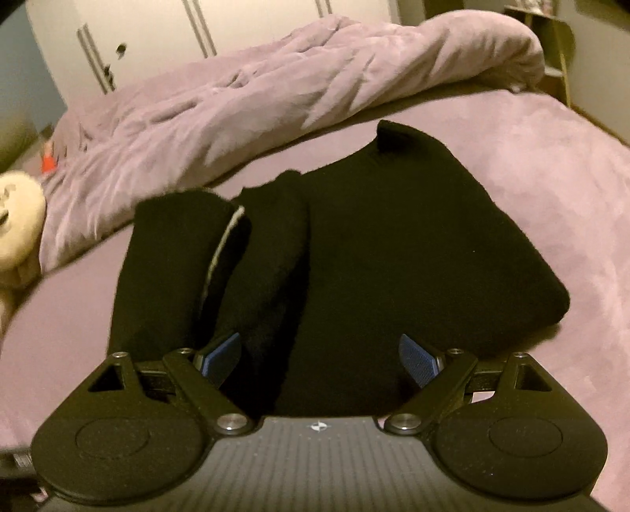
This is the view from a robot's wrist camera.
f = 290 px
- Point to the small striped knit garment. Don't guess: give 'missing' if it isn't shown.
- missing
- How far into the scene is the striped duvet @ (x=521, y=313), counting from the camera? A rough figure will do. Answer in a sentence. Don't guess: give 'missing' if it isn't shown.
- missing
- Checking: how far is the crumpled lilac duvet @ (x=275, y=90) from my camera right now? A rough figure will do. Tell me briefly. Don't guess: give 'missing' if it isn't shown.
- 42 cm or so.
- What distance is the point at (x=323, y=53) from the camera at? A rough figure will do. Tell me briefly.
- Around 44 cm.
